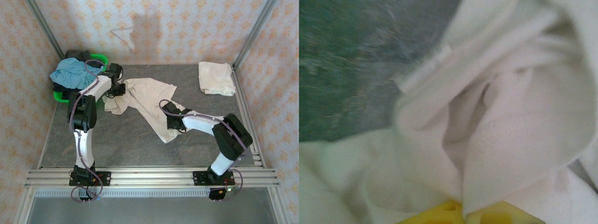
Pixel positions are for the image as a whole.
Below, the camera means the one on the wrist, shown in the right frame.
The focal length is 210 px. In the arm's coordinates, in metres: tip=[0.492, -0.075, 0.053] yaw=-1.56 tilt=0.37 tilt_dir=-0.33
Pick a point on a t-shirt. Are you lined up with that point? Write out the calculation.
T-shirt: pixel (519, 157)
Where the gripper would land: (460, 176)
Offset right in the picture ≈ 0.027 m
Offset up in the picture ≈ 0.019 m
Picture right, in the arm's axes = (cos(yaw), sin(yaw)) = (cos(-1.56), sin(-1.56)) = (0.011, -1.000)
Picture up, in the arm's axes = (-sin(yaw), cos(yaw)) = (1.000, 0.011)
Move = offset right × picture right + offset up × picture up = 0.027 × (0.011, -1.000) + 0.019 × (1.000, 0.011) = (0.019, -0.027) m
New position = tip + move = (0.492, -0.075) + (0.019, -0.027) = (0.511, -0.102) m
Distance to move = √(0.019² + (-0.027)²) = 0.033 m
Lined up (within 0.02 m)? 0.033 ≥ 0.02, so no
